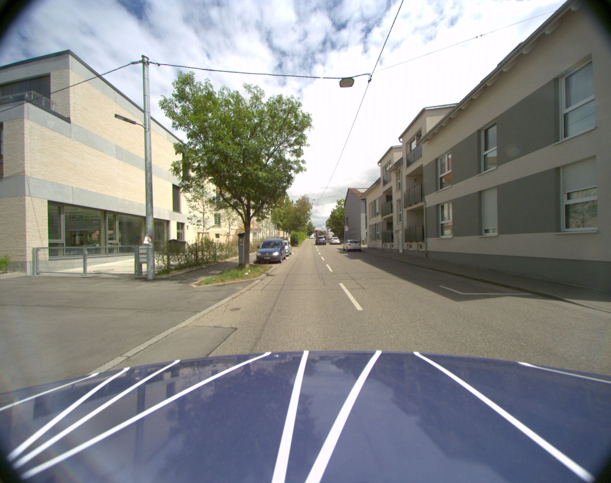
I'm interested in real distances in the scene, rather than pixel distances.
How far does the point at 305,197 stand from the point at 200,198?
2747cm

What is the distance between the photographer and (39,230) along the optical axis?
33.4 ft

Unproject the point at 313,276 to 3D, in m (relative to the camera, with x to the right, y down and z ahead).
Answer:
(0.33, 1.53, 10.09)

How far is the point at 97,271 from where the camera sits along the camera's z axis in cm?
1148

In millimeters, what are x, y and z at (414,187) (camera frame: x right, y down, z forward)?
(8878, -4672, 17682)

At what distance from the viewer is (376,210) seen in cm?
2639

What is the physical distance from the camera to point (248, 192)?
28.8 ft

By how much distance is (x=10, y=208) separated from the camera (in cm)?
982

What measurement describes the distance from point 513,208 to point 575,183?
6.14ft

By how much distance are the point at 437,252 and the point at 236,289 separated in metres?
12.3

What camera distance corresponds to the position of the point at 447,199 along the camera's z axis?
1244 cm

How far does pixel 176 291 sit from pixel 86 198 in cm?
1066

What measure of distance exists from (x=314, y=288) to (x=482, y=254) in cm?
834

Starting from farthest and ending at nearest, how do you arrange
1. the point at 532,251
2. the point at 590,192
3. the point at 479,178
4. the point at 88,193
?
the point at 88,193, the point at 479,178, the point at 532,251, the point at 590,192

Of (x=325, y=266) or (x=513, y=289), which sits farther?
(x=325, y=266)

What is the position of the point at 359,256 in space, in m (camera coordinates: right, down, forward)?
(4.84, 1.19, 19.54)

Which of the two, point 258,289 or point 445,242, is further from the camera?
point 445,242

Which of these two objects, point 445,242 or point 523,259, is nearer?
point 523,259

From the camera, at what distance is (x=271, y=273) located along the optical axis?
10682 millimetres

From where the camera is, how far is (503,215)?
8.89 m

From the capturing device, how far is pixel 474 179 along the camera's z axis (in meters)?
10.4

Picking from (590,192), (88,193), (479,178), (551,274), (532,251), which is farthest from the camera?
(88,193)

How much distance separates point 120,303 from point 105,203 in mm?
11456
